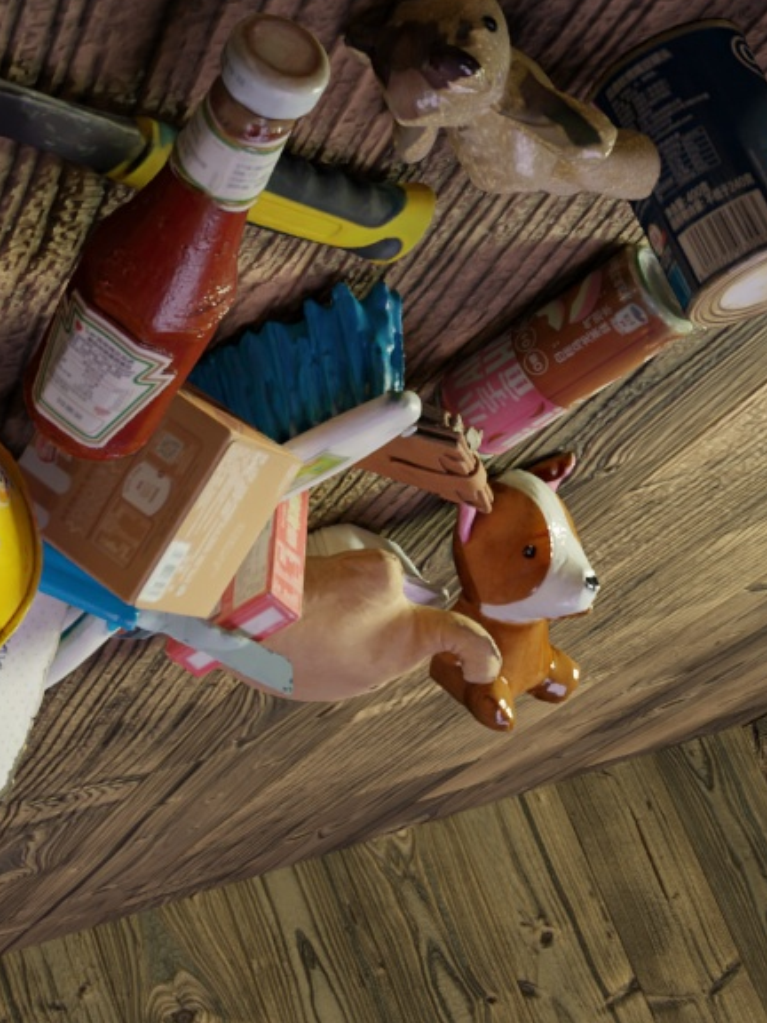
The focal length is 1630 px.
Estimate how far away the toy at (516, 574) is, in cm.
118.9
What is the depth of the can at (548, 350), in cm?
91.3
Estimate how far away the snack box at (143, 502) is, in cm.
77.5
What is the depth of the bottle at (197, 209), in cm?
58.7
